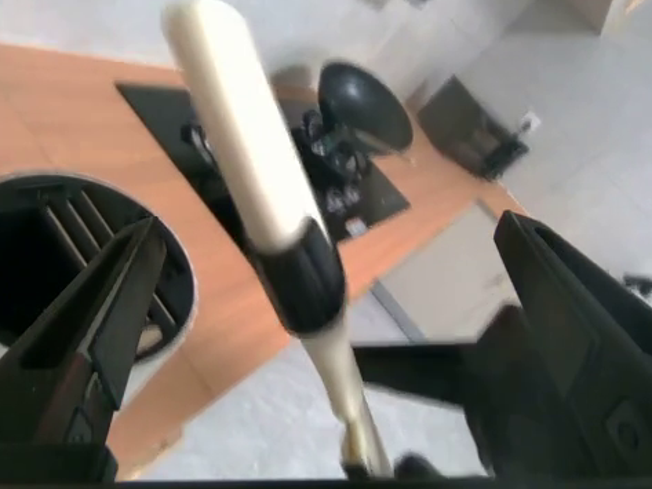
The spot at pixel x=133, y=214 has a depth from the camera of 28 centimetres.
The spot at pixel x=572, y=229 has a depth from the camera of 179 centimetres.
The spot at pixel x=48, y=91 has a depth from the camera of 57 centimetres.
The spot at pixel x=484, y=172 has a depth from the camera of 177 centimetres.
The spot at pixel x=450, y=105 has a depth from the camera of 174 centimetres.
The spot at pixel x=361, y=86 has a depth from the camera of 111 centimetres.
